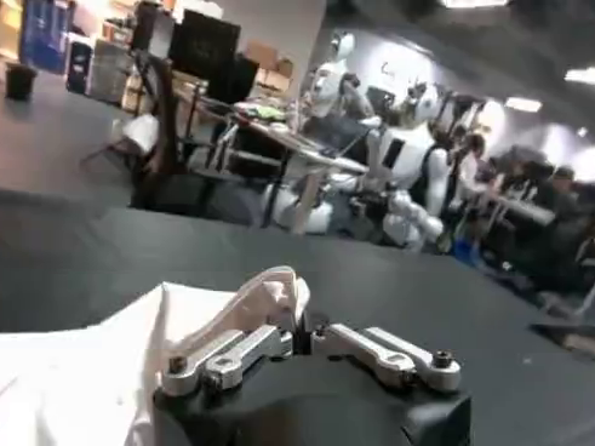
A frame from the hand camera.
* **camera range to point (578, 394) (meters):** 0.51
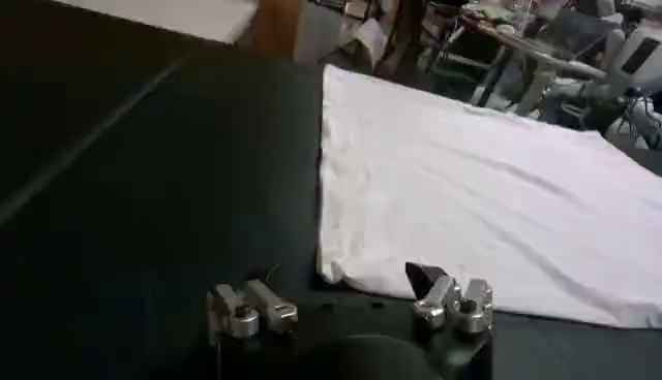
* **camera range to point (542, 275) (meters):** 0.30
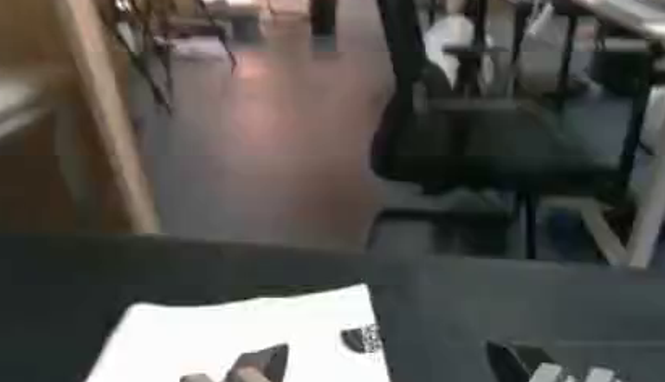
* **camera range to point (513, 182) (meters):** 1.44
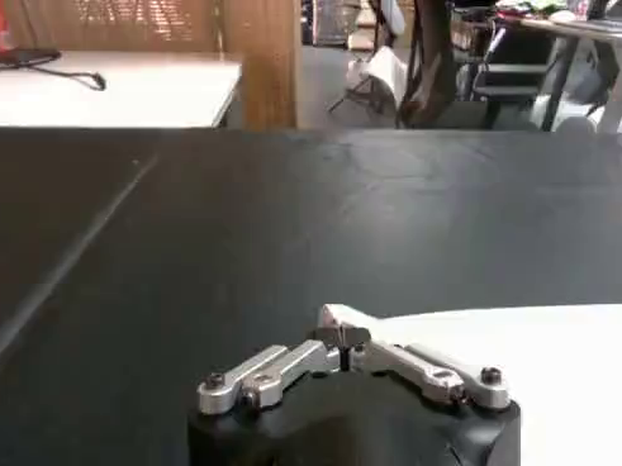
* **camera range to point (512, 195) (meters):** 0.40
